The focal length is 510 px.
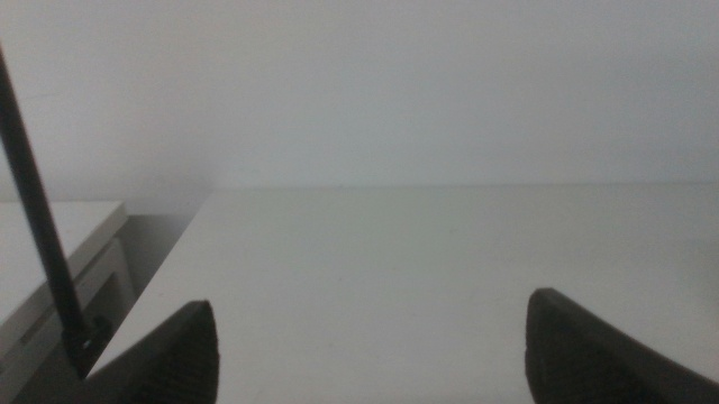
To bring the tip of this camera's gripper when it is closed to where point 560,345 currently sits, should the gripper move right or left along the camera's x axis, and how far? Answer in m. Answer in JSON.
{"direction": "right", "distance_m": 0.035}

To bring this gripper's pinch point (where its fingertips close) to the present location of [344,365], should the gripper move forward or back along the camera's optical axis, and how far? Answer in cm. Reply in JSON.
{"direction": "forward", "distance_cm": 25.5}

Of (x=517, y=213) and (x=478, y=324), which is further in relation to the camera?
(x=517, y=213)

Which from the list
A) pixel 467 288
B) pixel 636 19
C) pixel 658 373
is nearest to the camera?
pixel 658 373

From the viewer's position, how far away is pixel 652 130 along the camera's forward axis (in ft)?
2.031

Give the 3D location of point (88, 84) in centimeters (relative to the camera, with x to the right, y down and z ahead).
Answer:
(-32.2, -14.0, 60.9)

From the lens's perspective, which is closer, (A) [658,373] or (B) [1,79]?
(A) [658,373]

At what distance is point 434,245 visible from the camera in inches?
20.58

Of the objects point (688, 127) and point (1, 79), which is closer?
point (1, 79)

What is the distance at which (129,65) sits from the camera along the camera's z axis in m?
0.598

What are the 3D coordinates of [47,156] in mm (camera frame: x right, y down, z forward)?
(-396, -58, 650)

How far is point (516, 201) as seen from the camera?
608 mm

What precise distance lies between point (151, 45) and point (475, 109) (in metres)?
0.385

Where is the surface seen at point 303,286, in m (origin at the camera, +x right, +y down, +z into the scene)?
(-0.050, 0.077, 0.464)

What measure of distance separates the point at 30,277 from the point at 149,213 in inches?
8.18

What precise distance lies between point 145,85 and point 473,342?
0.474 m

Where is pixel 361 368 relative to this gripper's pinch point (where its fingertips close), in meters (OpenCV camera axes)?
(-0.002, 0.090, 0.252)

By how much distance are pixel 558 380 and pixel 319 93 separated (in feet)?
1.763

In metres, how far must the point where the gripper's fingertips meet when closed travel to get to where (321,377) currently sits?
0.265

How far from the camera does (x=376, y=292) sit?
45.3 cm

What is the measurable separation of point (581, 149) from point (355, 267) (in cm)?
33.7

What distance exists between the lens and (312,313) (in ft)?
1.408

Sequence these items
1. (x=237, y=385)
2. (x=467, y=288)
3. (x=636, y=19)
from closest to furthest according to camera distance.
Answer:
(x=237, y=385) → (x=467, y=288) → (x=636, y=19)

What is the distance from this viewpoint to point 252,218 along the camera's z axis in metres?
0.594

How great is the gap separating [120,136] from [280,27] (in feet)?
0.805

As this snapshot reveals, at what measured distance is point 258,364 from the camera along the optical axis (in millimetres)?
379

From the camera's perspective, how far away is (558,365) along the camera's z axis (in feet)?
0.333
